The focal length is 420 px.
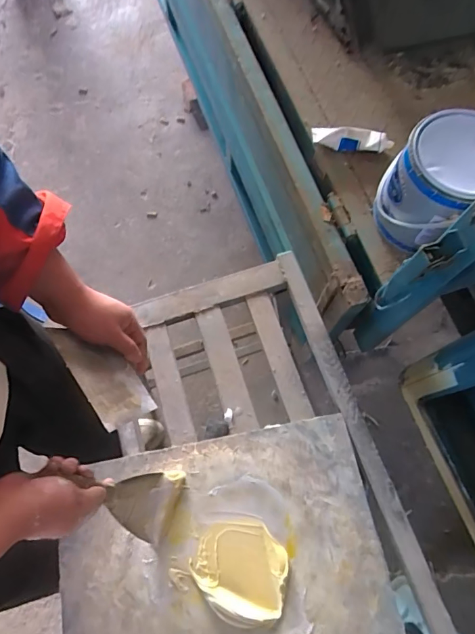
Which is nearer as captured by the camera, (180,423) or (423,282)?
(423,282)

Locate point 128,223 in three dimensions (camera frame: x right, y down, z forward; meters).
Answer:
(-0.429, -0.365, 1.648)

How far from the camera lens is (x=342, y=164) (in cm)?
81.3

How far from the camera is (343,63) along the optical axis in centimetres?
91.3

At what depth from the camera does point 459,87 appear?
2.873 ft

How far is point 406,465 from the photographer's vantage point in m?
1.337

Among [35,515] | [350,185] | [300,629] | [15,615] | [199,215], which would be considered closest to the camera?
[35,515]

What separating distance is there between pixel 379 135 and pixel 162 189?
1071 millimetres

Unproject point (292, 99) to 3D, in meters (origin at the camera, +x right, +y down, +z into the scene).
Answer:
(0.110, -0.434, 0.840)

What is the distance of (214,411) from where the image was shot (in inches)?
53.37

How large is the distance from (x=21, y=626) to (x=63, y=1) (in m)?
2.743

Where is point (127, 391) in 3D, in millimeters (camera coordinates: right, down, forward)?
(-133, 90, 508)

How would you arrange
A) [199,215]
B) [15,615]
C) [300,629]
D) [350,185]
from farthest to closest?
[199,215] → [15,615] → [350,185] → [300,629]

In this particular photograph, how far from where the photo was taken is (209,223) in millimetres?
1636

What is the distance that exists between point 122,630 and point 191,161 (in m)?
1.583

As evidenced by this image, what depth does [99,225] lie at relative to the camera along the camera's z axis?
5.497 ft

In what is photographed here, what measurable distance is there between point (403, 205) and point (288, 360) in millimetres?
306

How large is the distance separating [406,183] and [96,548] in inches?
27.19

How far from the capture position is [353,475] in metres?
0.627

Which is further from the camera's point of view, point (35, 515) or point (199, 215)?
point (199, 215)

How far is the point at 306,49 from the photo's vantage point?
3.062ft

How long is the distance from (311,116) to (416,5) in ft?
1.162

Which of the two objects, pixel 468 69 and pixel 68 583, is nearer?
pixel 68 583
